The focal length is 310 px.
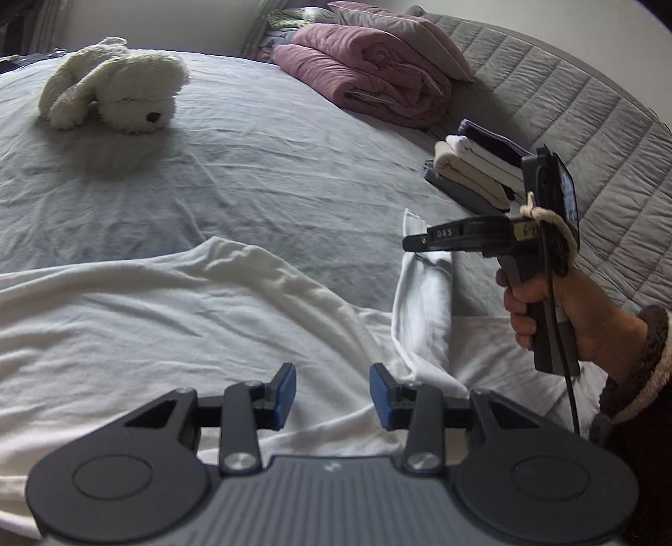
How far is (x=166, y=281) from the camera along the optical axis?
183 mm

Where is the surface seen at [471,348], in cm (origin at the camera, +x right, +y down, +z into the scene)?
(13.2, 4.9, 27.2)

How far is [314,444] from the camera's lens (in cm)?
15.5

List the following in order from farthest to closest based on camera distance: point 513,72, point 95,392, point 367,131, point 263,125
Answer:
point 513,72, point 367,131, point 263,125, point 95,392

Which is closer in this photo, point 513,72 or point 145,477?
point 145,477

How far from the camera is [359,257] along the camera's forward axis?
0.991ft

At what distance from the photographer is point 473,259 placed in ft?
1.372

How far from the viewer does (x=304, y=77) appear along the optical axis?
36.92 inches

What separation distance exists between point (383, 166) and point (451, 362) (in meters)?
0.420

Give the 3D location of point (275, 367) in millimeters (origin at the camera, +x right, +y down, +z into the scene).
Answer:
(-32, 42, 177)

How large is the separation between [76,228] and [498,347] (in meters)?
0.401

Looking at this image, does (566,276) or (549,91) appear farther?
(549,91)

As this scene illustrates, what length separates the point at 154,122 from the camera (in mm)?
326

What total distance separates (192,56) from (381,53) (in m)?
0.725

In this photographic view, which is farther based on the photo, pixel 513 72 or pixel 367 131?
pixel 513 72

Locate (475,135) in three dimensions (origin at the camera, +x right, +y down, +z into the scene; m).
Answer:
(0.286, -0.317, 0.517)

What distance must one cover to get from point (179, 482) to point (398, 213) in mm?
416

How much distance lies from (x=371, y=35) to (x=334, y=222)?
86.9cm

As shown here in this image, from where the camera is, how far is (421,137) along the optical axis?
948 millimetres

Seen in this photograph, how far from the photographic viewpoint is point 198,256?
0.211m

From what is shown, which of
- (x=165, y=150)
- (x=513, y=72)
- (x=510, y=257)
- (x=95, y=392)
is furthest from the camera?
(x=513, y=72)

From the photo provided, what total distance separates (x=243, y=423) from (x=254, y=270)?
15.2 cm

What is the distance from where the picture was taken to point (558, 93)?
71.1 centimetres
